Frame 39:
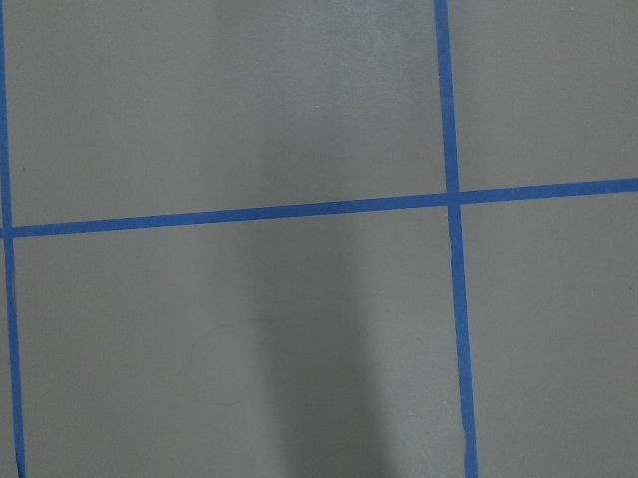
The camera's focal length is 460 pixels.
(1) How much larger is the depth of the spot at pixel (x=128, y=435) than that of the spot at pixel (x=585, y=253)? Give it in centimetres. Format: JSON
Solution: {"estimate_cm": 5.7}
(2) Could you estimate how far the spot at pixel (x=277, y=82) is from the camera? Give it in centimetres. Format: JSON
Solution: {"estimate_cm": 39.0}
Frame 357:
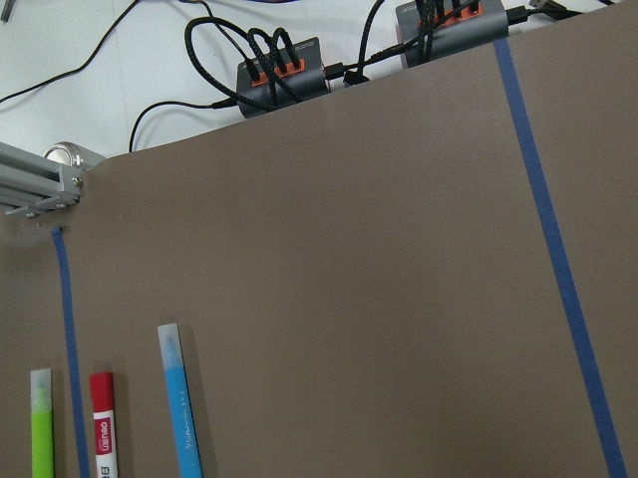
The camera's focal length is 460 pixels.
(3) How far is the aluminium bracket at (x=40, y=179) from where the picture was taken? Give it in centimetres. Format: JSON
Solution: {"estimate_cm": 37.5}
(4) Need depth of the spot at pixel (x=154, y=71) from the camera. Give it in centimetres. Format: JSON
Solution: {"estimate_cm": 55.1}
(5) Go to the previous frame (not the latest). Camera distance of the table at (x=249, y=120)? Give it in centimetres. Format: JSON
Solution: {"estimate_cm": 39.3}
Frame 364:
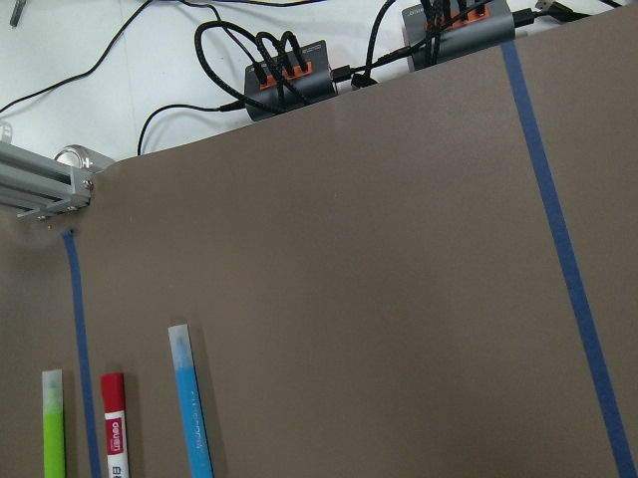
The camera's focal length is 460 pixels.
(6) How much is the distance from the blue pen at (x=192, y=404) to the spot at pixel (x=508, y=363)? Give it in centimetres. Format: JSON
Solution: {"estimate_cm": 23.9}
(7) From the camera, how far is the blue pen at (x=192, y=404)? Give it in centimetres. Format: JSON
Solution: {"estimate_cm": 36.5}
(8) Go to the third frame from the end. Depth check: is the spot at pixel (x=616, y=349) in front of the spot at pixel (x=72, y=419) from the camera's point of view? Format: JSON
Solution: {"estimate": true}
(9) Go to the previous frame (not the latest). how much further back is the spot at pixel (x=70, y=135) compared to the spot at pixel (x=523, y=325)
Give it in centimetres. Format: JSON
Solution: {"estimate_cm": 25.9}
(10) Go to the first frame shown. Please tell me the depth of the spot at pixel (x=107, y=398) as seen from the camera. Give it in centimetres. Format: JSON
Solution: {"estimate_cm": 41.6}
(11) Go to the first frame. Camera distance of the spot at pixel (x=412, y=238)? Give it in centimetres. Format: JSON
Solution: {"estimate_cm": 37.6}
